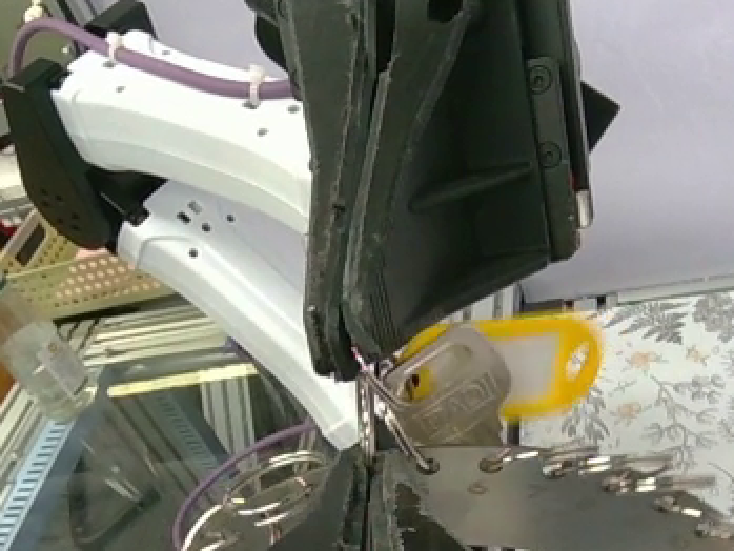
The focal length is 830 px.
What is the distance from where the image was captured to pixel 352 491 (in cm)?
11.6

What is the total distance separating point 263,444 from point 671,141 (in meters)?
0.45

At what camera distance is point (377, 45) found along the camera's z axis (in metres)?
0.19

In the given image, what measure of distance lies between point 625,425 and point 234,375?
0.42m

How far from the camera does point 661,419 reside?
2.034ft

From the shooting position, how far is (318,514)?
107 millimetres

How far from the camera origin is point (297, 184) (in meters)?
0.36

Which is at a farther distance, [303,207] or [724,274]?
[724,274]

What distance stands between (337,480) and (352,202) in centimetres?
5.9

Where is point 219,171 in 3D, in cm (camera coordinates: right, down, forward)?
(-7.1, -4.9, 40.4)

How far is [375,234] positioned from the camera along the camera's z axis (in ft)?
0.51

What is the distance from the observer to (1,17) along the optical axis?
7.861 feet

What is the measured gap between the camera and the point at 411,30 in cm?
18.1

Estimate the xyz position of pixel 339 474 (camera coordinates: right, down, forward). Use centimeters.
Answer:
(-0.4, 3.1, 12.5)

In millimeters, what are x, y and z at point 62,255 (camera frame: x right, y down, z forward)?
(-418, -26, 1142)

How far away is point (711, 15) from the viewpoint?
64.0 centimetres

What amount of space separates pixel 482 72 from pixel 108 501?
69.0 centimetres

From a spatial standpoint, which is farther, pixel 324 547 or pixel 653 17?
pixel 653 17

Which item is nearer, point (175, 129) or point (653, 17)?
point (175, 129)

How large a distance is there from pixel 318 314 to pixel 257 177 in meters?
0.24

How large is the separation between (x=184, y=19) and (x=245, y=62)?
0.193 ft

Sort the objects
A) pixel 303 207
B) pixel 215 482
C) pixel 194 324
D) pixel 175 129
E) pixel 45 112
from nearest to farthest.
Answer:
pixel 303 207 → pixel 175 129 → pixel 45 112 → pixel 215 482 → pixel 194 324

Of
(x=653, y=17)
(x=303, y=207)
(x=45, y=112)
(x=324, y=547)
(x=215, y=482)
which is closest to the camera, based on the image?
(x=324, y=547)
